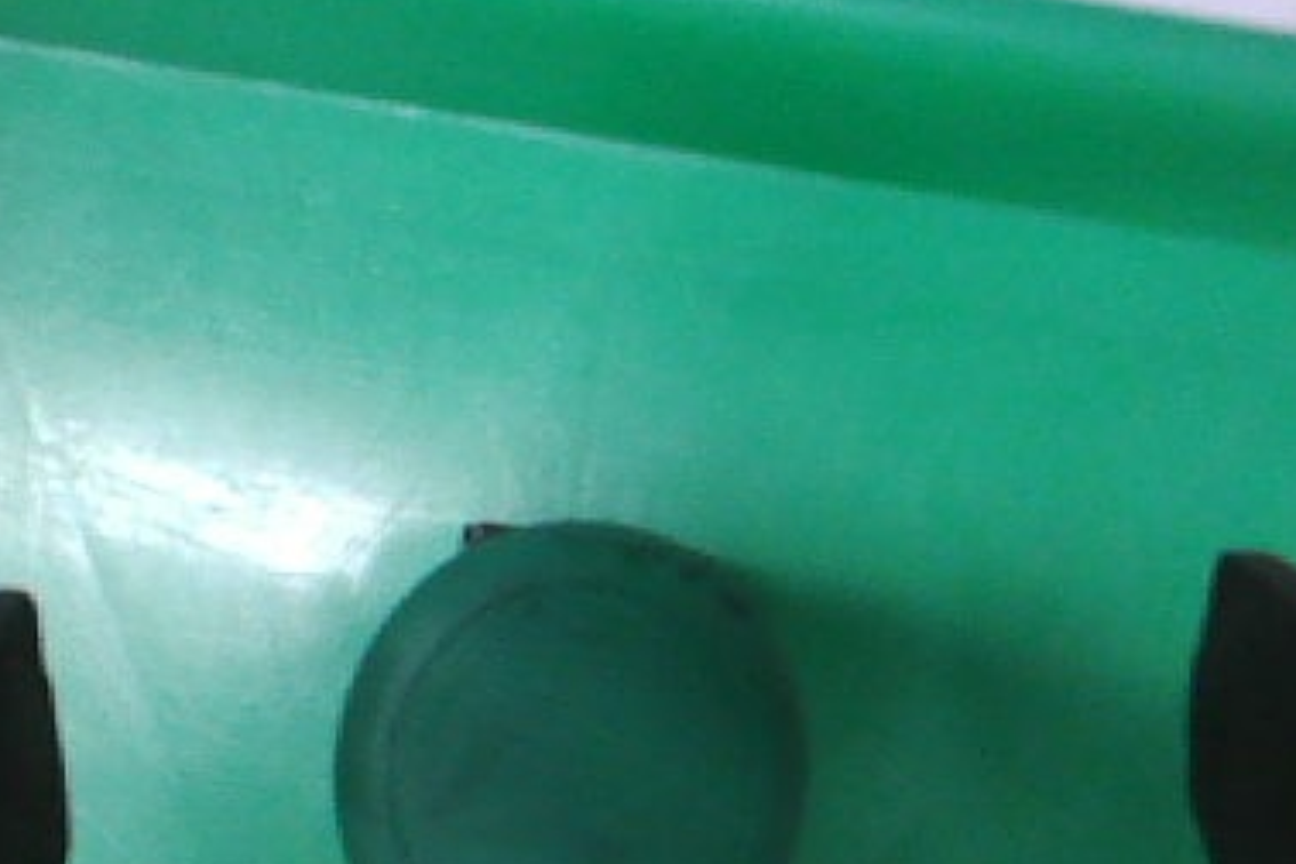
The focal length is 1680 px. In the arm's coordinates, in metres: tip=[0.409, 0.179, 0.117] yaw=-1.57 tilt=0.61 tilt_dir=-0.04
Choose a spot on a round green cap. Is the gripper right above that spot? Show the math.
Round green cap: at (574, 769)
Spot straight below the gripper: (647, 700)
Gap right in the image ≈ -0.006 m
Gap up in the image ≈ -0.005 m
Image right, in the arm's axes = (cos(yaw), sin(yaw)) = (cos(-1.57), sin(-1.57)) = (0.001, -1.000)
Image up, in the arm's axes = (-sin(yaw), cos(yaw)) = (1.000, 0.001)
Move = gap right * image right + gap up * image up = -0.006 * (0.001, -1.000) + (-0.005) * (1.000, 0.001) = (-0.005, 0.006) m
Target = tip + move = (0.409, 0.179) + (-0.005, 0.006) = (0.404, 0.185) m
Distance to move = sqrt((-0.005)^2 + 0.006^2) = 0.008 m
Lined up (within 0.02 m)? 0.008 < 0.02, so yes
